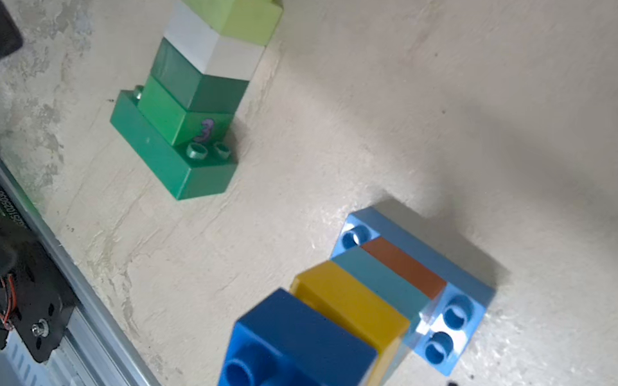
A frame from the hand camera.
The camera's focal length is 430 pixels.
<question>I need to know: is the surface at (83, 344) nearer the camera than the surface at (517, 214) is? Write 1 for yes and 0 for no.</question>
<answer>0</answer>
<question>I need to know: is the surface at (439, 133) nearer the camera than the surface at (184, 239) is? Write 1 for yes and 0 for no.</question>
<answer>1</answer>
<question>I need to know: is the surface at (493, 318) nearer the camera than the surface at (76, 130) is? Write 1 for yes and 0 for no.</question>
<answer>1</answer>
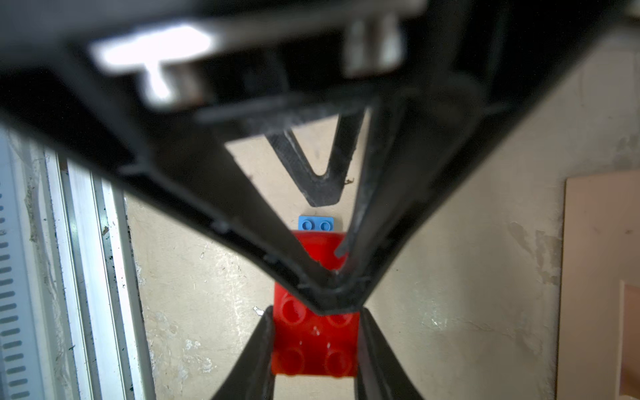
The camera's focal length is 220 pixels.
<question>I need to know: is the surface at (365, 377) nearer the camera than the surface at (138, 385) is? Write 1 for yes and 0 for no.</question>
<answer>1</answer>
